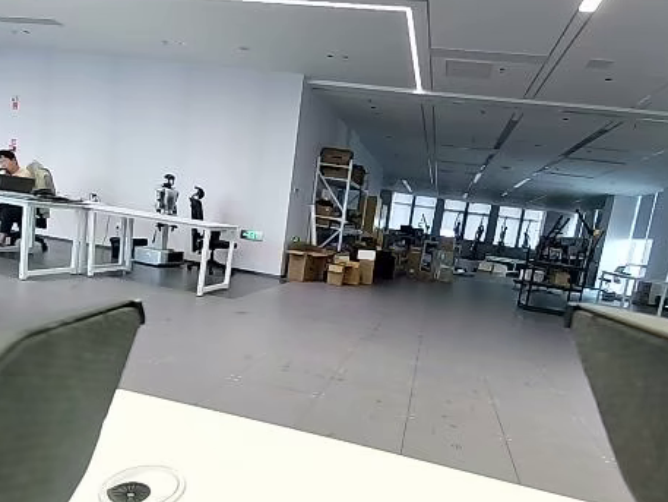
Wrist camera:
(1) Find the distance between point column 249, row 454 and the camera. In centimetres, please. Tell me briefly.
Solution: Approximately 40.0 centimeters.
(2) Which is closer to the camera if you compare point column 449, row 426 and point column 617, row 340? Tell me briefly.
Solution: Point column 617, row 340, by the look of it.
(3) What's the distance from my viewpoint to point column 639, row 354? In centimetres, please. Tell me briefly.
Solution: Around 6.7 centimeters.
(4) Tell me the distance from the camera to point column 79, row 409. In centimetres, please. Answer in a sentence.
Solution: Its depth is about 7.5 centimeters.
(5) Determine whether point column 124, row 495 or point column 316, row 448 is closer to the camera. Tell me briefly.
Solution: Should be point column 124, row 495.
(6) Between point column 617, row 340 and point column 316, row 448, how far is it? In centimetres, please. Tell me briefly.
Solution: Just about 39.3 centimeters.
(7) Estimate the real-world distance between point column 449, row 426 and point column 249, row 454. In centimetres, please. Tell me briefly.
Solution: 196.3 centimeters
